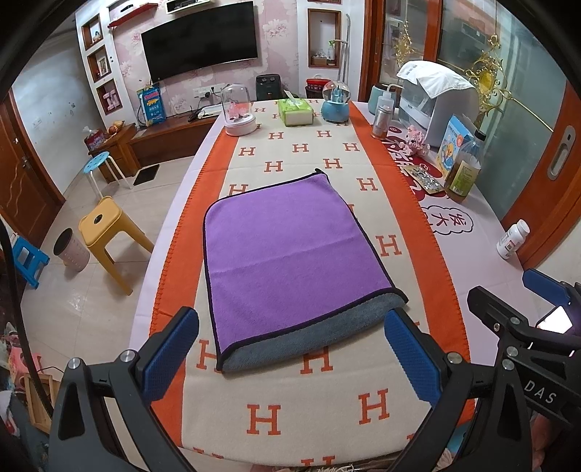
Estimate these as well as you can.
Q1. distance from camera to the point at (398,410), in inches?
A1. 8.8 inches

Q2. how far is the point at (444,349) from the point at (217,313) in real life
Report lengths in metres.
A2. 0.368 metres

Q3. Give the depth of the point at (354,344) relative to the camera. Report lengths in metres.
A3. 0.291 metres

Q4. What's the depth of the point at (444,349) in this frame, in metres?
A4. 0.268 metres

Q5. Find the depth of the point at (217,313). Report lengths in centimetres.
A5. 31.8 centimetres

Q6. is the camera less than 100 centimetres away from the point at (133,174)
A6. No

